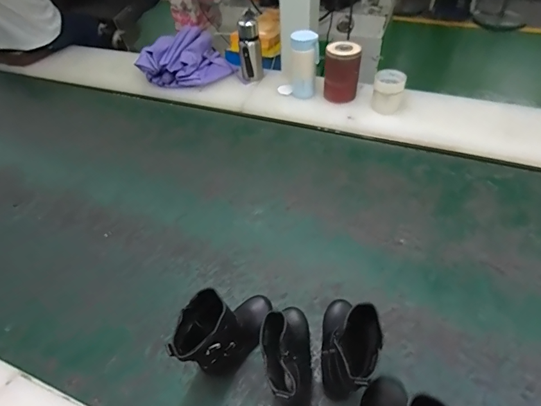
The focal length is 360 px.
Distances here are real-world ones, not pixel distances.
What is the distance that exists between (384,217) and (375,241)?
0.259 feet

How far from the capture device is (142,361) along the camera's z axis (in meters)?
0.635

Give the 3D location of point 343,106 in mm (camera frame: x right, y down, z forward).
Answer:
(215, -284, 1054)

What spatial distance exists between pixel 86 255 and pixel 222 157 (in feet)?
1.422

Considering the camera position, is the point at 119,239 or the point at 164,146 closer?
the point at 119,239

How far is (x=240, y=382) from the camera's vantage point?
601 mm

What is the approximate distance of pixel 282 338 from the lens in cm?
46.1

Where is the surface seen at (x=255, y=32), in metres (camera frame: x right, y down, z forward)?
(-0.046, -0.536, 1.126)

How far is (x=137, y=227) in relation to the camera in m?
0.867

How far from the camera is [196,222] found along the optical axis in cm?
86.4

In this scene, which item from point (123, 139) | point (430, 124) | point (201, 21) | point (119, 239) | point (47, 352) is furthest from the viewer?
point (201, 21)

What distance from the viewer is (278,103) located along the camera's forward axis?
1136 mm

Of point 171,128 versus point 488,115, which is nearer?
point 488,115

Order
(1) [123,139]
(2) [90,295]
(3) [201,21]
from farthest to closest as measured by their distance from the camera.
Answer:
(3) [201,21]
(1) [123,139]
(2) [90,295]

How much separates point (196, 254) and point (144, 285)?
12.4cm

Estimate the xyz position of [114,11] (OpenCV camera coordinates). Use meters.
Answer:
(-0.765, -0.937, 1.757)

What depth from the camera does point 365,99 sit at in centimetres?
113.1

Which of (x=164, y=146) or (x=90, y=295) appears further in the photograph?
(x=164, y=146)

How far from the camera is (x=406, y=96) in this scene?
103.2 cm

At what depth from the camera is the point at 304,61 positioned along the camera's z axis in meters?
1.050

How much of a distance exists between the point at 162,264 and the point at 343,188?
46.7cm

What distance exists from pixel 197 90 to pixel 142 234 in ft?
1.897

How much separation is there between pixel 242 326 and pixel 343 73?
78.2 centimetres
